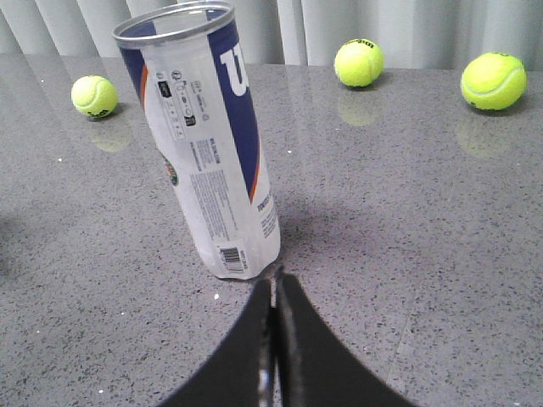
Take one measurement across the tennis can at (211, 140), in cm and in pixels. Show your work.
True size ≈ 6.6 cm
Edge pixels: (164, 159), (256, 123)
Size in pixels = √((256 - 164)² + (159 - 123)²) = 99 px
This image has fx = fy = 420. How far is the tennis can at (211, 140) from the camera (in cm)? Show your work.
Distance = focal length × true size / size in pixels = 420 × 6.6 / 99 = 28.0 cm
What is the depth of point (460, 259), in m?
0.337
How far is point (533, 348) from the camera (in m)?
0.271
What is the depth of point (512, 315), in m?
0.292
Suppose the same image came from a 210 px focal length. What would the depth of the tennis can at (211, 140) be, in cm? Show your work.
Distance = focal length × true size / size in pixels = 210 × 6.6 / 99 = 14.0 cm
